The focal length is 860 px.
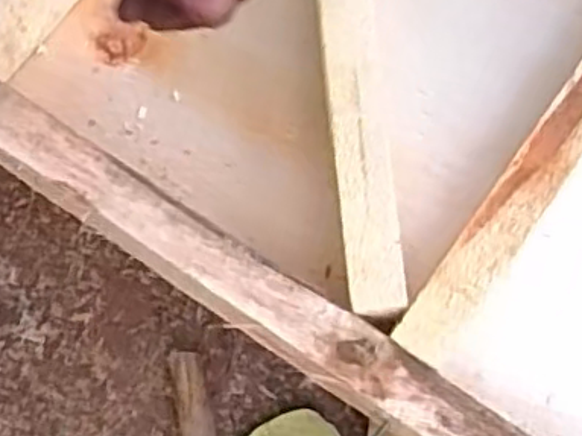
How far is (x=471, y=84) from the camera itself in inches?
24.03

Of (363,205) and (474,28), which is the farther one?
(474,28)

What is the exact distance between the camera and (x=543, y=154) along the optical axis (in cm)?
53.5

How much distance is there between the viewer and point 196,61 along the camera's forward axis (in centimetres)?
62.9

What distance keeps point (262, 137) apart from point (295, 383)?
6.83 inches

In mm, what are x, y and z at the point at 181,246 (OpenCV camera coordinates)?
(-67, 18, 523)

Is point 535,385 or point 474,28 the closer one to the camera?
point 535,385

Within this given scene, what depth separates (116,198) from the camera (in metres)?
0.53

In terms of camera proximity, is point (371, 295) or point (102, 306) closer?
point (371, 295)

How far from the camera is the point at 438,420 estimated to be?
1.615 ft

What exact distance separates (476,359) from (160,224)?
0.22 metres

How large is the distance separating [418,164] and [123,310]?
0.763 feet

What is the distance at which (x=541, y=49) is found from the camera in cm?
61.2

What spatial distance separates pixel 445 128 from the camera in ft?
1.98

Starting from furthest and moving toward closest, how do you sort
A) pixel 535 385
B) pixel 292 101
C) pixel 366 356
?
pixel 292 101, pixel 535 385, pixel 366 356

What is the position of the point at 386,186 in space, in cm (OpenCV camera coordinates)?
(6.0, -2.0, 53.5)

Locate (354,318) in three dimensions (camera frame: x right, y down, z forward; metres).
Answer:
(0.038, 0.060, 0.513)

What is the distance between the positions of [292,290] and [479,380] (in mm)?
141

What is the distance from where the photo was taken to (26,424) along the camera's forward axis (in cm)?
58.8

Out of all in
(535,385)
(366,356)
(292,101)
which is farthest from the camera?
(292,101)

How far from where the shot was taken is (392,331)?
510mm

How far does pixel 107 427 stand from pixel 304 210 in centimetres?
19.9

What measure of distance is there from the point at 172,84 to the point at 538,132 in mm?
262
